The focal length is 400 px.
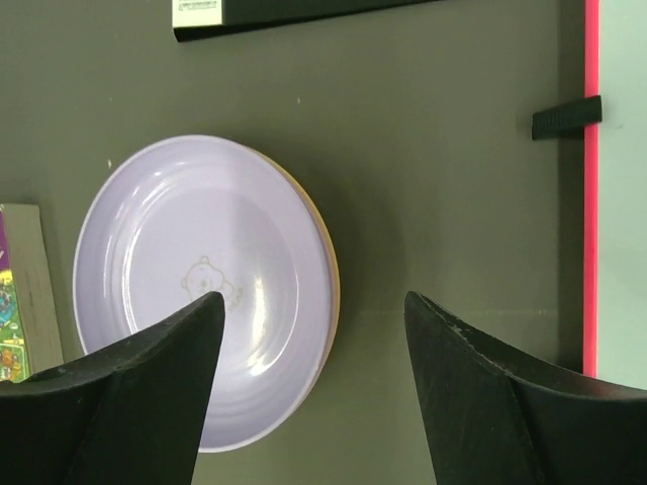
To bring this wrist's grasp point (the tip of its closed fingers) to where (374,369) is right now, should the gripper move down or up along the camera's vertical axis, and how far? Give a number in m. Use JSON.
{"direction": "down", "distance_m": 0.061}

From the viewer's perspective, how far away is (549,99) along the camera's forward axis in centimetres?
22.3

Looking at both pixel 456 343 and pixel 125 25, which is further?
pixel 125 25

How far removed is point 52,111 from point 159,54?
0.381 ft

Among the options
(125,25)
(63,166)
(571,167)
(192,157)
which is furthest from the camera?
(63,166)

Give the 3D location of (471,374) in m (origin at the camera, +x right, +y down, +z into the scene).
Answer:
(0.032, 0.028, 0.085)

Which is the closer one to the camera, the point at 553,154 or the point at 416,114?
the point at 553,154

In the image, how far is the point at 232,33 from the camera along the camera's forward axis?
27.9cm

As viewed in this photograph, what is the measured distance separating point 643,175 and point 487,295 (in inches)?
3.83

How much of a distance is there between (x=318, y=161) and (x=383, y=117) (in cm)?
5.0

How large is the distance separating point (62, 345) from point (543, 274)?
379 mm

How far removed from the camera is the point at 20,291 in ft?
1.049

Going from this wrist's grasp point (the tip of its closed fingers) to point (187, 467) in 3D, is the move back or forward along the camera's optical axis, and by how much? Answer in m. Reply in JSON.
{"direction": "back", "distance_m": 0.041}

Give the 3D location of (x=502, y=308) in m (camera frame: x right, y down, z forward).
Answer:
(0.107, 0.037, 0.235)

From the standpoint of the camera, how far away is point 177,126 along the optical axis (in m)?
0.297

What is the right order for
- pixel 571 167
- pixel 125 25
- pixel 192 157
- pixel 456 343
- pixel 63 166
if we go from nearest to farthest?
1. pixel 456 343
2. pixel 571 167
3. pixel 192 157
4. pixel 125 25
5. pixel 63 166

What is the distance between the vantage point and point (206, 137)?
240 millimetres

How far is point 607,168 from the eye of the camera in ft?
0.621

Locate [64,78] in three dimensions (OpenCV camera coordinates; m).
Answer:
(-0.217, -0.141, 0.328)

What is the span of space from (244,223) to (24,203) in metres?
0.233

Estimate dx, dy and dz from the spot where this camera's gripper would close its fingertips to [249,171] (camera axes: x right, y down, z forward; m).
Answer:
(-0.042, -0.066, 0.094)

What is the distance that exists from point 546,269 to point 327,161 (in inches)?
5.86

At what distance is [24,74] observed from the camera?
341 millimetres

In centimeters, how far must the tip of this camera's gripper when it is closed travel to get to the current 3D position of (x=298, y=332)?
10.0

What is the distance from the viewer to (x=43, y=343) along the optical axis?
329 millimetres

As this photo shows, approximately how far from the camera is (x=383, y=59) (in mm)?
250

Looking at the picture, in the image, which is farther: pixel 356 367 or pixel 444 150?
pixel 356 367
